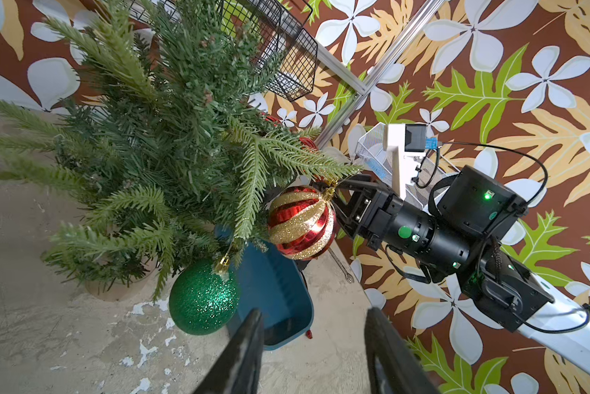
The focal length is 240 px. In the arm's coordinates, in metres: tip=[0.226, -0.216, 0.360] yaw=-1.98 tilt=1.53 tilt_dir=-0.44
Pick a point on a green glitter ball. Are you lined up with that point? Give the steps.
Green glitter ball: at (203, 301)
Going straight down, the gripper lands: below the picture
Gap right in the picture ≈ -0.020 m
Gap up in the picture ≈ 0.064 m
Picture right, in the arm's axes = (cos(yaw), sin(yaw)) = (cos(-1.98), sin(-1.98)) = (-0.398, -0.917)
Picture up, in the arm's axes = (-sin(yaw), cos(yaw)) = (0.917, -0.398)
Move = gap right × picture right + gap up × picture up = -0.020 × (-0.398, -0.917) + 0.064 × (0.917, -0.398) = (0.067, -0.007) m
Goal = tip + move = (0.226, -0.216) + (0.067, -0.007) = (0.293, -0.223) m
Length of the move = √(0.067² + (-0.007)²) = 0.067 m
Lined up (within 0.02 m)? 0.067 ≥ 0.02, so no
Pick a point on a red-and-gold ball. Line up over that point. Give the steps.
Red-and-gold ball: at (301, 211)
Going straight down, the gripper lands: below the picture
Gap right in the picture ≈ 0.017 m
Gap up in the picture ≈ 0.134 m
Picture right, in the arm's axes = (cos(yaw), sin(yaw)) = (cos(-1.98), sin(-1.98)) = (-0.398, -0.917)
Picture up, in the arm's axes = (-sin(yaw), cos(yaw)) = (0.917, -0.398)
Move = gap right × picture right + gap up × picture up = 0.017 × (-0.398, -0.917) + 0.134 × (0.917, -0.398) = (0.116, -0.069) m
Goal = tip + move = (0.226, -0.216) + (0.116, -0.069) = (0.342, -0.285) m
Length of the move = √(0.116² + (-0.069)²) = 0.135 m
Lined up already (within 0.02 m)? 0.135 ≥ 0.02, so no
